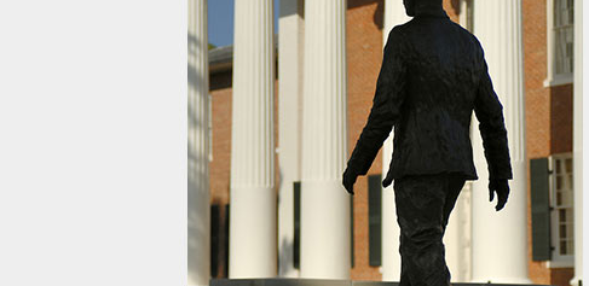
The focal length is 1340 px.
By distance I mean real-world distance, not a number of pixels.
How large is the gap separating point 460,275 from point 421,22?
17791 mm

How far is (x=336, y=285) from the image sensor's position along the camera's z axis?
1317 cm

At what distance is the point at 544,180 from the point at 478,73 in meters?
17.8

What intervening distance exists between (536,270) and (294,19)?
25.7 ft

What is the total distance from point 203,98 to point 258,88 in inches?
67.7

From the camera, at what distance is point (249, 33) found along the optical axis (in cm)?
2467

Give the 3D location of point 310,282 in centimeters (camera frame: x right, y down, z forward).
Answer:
(15, 136, 1304)

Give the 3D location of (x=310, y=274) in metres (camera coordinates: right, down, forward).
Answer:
(0.26, 2.16, 22.03)

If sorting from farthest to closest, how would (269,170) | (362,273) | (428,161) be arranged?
(362,273), (269,170), (428,161)

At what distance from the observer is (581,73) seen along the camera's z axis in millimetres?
21475

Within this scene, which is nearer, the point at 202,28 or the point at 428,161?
the point at 428,161

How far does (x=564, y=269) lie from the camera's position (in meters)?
24.4

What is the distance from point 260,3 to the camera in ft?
81.0

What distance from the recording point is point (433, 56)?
7429mm

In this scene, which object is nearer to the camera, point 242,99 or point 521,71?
point 521,71

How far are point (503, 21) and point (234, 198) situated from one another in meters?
7.43

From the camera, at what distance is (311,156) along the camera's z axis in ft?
73.6

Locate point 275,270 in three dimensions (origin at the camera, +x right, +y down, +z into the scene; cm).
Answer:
(-35, 236, 2476)

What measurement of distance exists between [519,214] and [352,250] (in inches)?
416

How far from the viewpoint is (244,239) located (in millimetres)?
24700

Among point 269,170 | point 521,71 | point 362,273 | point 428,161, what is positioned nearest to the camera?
point 428,161

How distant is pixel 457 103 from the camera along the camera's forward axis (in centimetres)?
748

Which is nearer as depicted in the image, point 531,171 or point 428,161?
point 428,161
